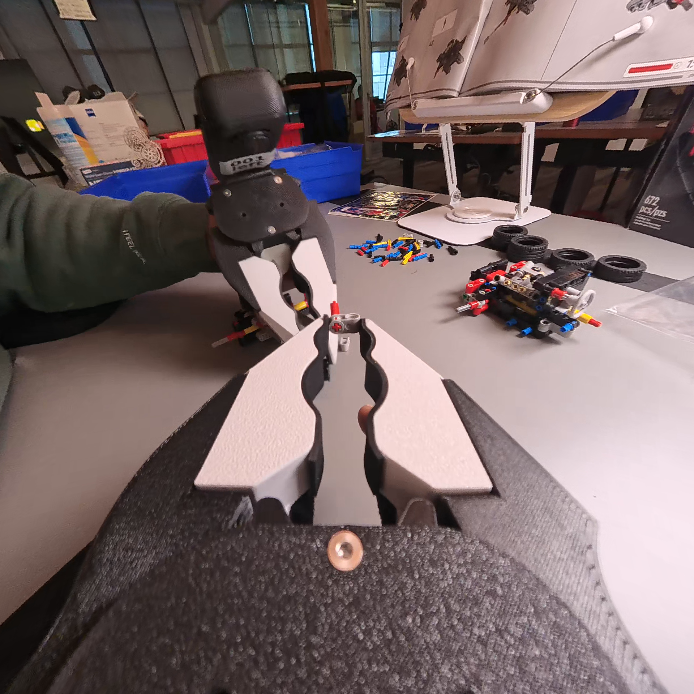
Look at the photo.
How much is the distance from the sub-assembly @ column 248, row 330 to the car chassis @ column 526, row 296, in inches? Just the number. 10.2
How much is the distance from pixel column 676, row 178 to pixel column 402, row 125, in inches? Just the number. 216.8
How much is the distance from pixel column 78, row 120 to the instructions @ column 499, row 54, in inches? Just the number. 51.3
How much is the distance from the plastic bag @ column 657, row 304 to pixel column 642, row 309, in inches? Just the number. 0.7
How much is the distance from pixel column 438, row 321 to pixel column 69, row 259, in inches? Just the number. 14.8
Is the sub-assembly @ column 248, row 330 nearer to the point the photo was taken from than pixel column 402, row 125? yes
